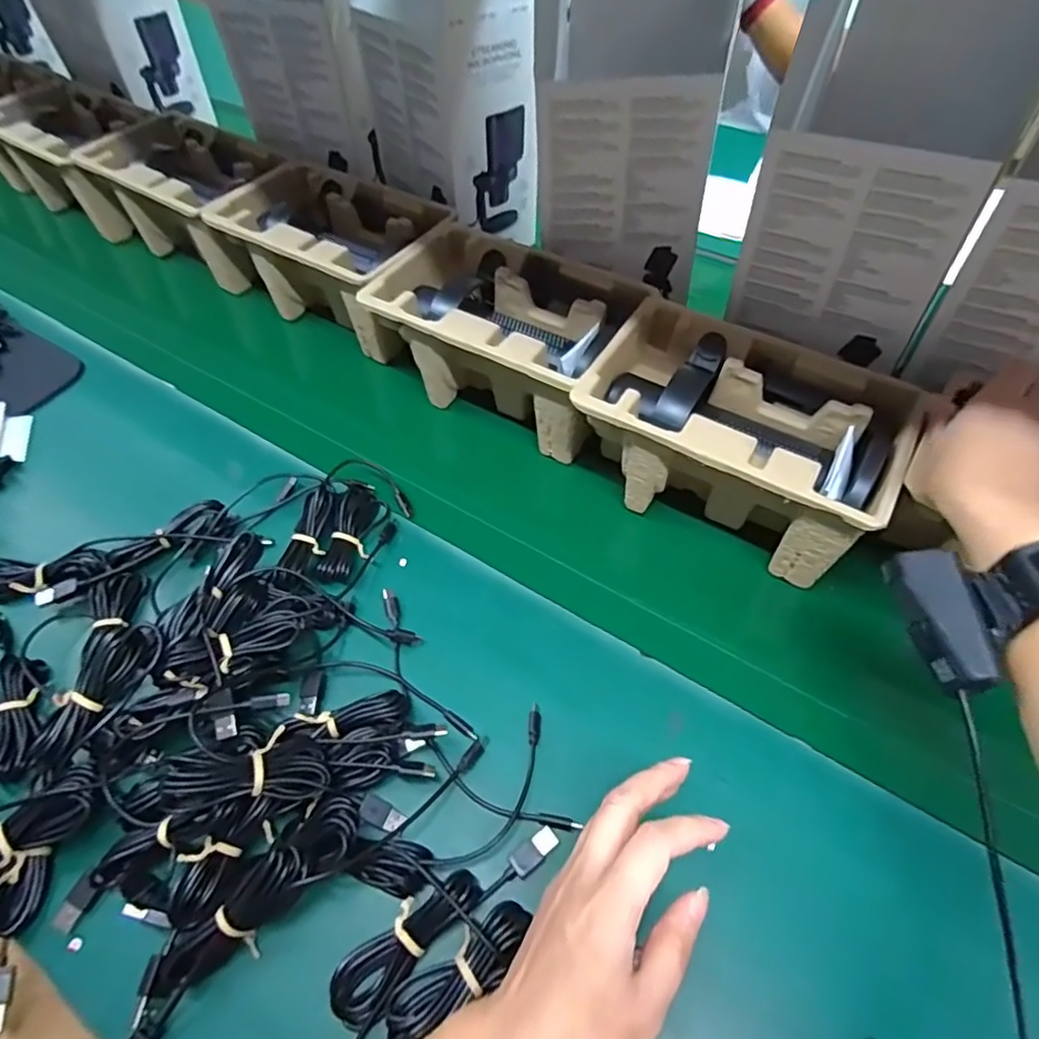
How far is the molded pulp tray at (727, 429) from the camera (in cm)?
49.3
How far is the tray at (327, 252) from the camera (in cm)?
65.9
